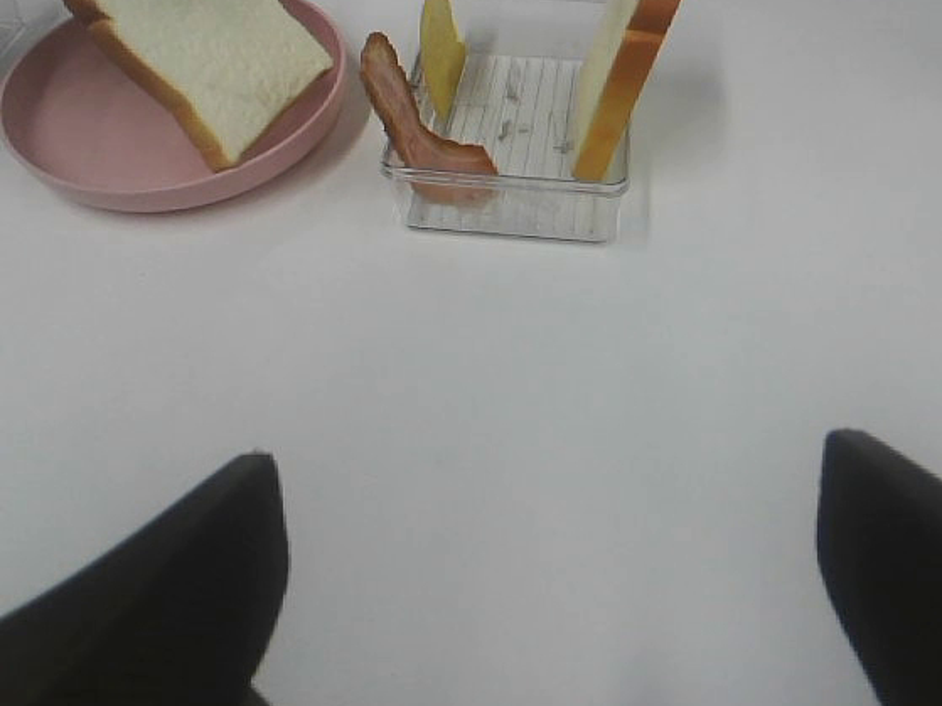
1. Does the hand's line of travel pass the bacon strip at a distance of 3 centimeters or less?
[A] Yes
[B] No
B
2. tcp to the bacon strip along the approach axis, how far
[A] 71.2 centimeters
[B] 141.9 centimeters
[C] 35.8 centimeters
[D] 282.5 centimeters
C
